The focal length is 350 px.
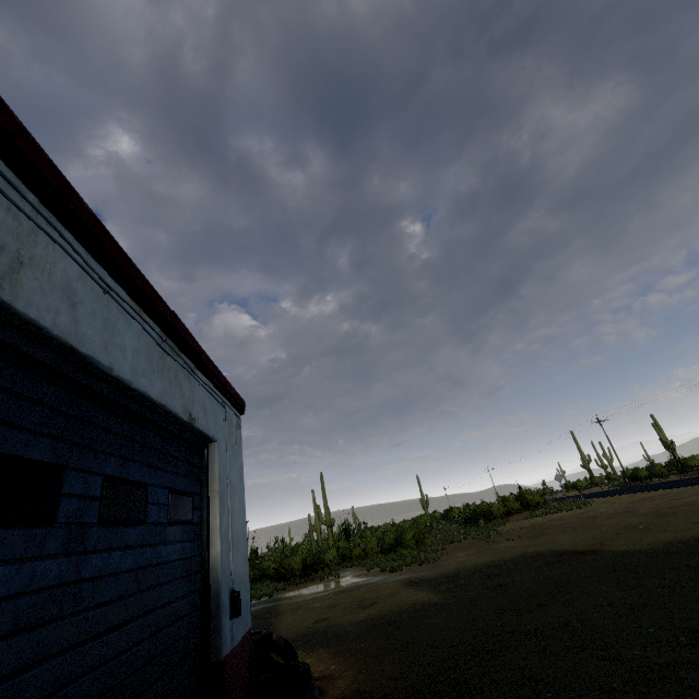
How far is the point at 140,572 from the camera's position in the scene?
2861 mm

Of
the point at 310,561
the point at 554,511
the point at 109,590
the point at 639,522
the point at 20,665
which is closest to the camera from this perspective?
the point at 20,665

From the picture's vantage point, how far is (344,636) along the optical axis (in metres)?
7.73

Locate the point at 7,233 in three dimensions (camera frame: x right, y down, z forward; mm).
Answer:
(-1843, -626, 1881)

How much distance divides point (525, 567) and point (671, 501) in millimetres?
12799

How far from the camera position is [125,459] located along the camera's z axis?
9.53 ft

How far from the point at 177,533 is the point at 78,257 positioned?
9.19ft

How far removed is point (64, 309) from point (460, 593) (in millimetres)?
10736

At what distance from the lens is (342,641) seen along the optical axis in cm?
736

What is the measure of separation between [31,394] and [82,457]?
586mm

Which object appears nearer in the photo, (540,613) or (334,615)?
(540,613)

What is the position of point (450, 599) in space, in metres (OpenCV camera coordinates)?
(2.54, 6.28, 8.80)

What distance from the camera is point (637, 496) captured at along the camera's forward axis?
23.9 m

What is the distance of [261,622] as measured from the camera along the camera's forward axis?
11422 millimetres

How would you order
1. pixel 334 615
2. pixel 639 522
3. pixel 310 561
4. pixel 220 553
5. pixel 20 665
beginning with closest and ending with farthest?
pixel 20 665 → pixel 220 553 → pixel 334 615 → pixel 639 522 → pixel 310 561

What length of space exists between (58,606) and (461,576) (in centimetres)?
1242

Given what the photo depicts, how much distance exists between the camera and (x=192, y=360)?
4.30 meters

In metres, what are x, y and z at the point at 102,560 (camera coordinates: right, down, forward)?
(-1.73, 1.48, 2.44)

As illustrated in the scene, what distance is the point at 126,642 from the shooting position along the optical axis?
2.55m

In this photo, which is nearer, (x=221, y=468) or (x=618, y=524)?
(x=221, y=468)

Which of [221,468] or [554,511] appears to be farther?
[554,511]

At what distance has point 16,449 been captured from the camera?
75.6 inches

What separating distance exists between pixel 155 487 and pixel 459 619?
22.7 feet
